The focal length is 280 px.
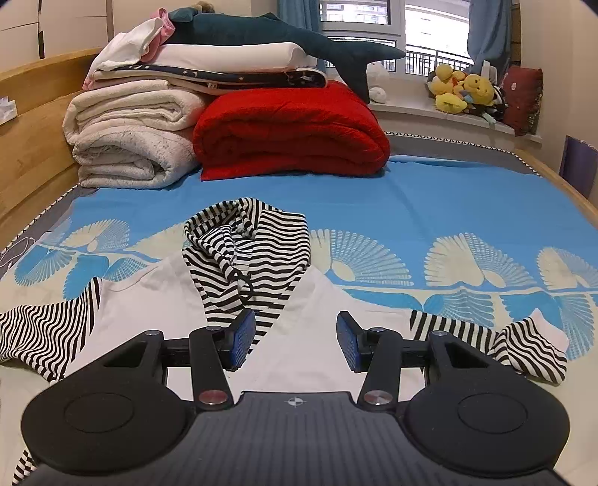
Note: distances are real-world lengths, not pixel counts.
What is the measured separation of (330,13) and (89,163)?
5.924 feet

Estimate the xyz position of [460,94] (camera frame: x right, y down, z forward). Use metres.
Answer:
(0.778, -0.754, 1.014)

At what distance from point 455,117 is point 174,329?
1322 millimetres

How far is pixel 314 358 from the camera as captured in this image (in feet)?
1.087

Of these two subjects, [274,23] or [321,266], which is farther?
[274,23]

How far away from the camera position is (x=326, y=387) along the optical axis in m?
0.299

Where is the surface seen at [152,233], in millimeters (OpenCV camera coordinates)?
(-340, -44, 594)

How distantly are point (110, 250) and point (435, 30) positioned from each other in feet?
7.357

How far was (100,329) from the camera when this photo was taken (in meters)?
0.357

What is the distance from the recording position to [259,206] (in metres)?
0.600

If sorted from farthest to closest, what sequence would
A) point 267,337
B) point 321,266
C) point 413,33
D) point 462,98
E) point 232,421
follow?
point 413,33, point 462,98, point 321,266, point 267,337, point 232,421

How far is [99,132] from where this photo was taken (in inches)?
28.39

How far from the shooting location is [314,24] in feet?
4.355

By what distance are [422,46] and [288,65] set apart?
149.8 centimetres

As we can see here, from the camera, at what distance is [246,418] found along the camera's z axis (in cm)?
5.0

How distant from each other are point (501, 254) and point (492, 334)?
0.245 m

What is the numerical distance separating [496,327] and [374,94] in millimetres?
1092

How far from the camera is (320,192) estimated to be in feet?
2.343

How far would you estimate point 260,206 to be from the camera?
604 millimetres

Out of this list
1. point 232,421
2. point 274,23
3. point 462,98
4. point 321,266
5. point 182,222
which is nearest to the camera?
point 232,421

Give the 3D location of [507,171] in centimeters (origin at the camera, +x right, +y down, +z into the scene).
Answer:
(81.6, -31.2, 83.3)

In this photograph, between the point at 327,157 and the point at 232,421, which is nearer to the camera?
the point at 232,421
